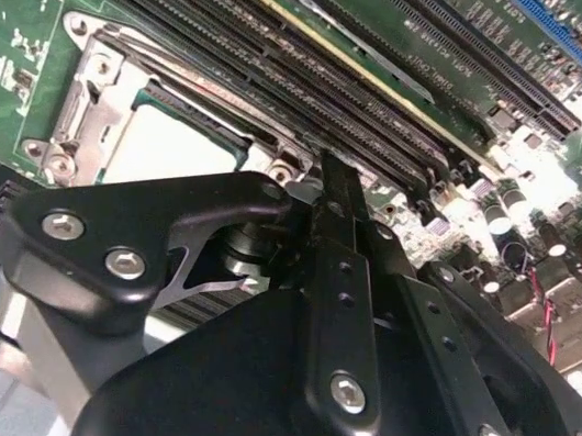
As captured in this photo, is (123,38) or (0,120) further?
(0,120)

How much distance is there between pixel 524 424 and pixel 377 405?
44mm

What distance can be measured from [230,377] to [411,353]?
0.04 meters

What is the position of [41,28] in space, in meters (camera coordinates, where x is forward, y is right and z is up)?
(0.142, -0.083, 0.063)

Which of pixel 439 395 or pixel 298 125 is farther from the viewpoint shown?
pixel 298 125

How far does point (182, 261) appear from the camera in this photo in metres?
0.10

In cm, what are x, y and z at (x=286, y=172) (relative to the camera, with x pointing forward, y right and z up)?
(16.0, -0.2, 1.7)

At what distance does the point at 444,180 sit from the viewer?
14.9cm

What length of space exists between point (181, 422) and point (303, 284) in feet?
0.13

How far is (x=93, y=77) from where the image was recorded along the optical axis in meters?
0.14

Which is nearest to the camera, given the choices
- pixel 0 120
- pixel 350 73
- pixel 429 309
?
pixel 429 309

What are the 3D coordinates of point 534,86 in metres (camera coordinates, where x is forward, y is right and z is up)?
(0.130, 0.075, 0.041)

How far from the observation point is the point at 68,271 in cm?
6.6

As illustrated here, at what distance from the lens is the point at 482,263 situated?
0.18 meters

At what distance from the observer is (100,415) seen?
5.5cm

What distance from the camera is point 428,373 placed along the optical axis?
76mm

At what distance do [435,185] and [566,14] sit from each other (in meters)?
0.07

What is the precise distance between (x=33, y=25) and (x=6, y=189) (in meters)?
0.07

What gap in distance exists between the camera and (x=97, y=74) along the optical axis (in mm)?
143

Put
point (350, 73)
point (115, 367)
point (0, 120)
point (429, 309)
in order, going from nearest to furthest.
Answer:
point (115, 367)
point (429, 309)
point (350, 73)
point (0, 120)

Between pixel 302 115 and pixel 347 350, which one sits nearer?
pixel 347 350

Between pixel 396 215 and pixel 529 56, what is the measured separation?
0.07m

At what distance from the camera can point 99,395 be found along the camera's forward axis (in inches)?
2.26
